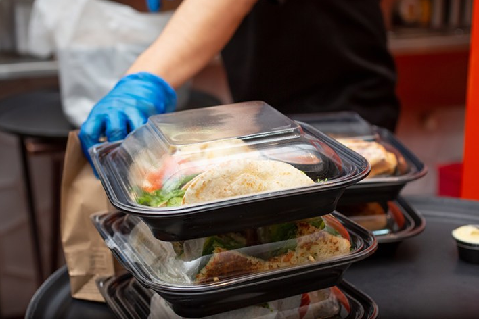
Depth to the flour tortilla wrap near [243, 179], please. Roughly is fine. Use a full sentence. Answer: The distance between the lens and the flour tortilla wrap near [243, 179] is 0.75 m.
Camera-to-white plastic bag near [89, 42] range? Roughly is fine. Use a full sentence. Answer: Looking through the camera, the white plastic bag near [89, 42] is about 1.53 m away.
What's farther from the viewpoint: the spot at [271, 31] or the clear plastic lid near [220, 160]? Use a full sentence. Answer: Between the spot at [271, 31] and the clear plastic lid near [220, 160], the object deeper in the scene is the spot at [271, 31].
